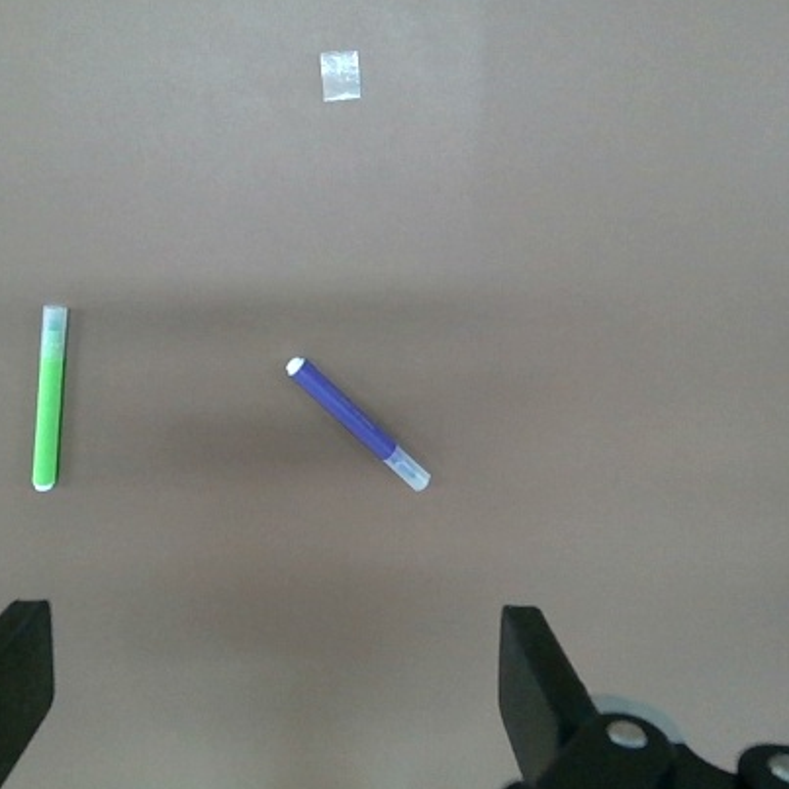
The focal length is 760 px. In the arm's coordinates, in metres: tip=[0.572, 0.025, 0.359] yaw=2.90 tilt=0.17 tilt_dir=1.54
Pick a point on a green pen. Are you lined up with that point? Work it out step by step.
Green pen: at (53, 316)
Where the gripper would land: (292, 294)
Offset right in the image ~ -0.161 m
Offset up in the image ~ -0.010 m
Image right, in the arm's axes = (cos(yaw), sin(yaw)) = (cos(2.90), sin(2.90)) = (-0.971, 0.239)
Image up, in the arm's axes = (-sin(yaw), cos(yaw)) = (-0.239, -0.971)
Move = offset right * image right + offset up * image up = -0.161 * (-0.971, 0.239) + (-0.010) * (-0.239, -0.971) = (0.159, -0.029) m
Target = tip + move = (0.572, 0.025) + (0.159, -0.029) = (0.731, -0.004) m
Length of the move = sqrt(0.159**2 + (-0.029)**2) = 0.162 m
Lined up (within 0.02 m)? 0.162 >= 0.02, so no
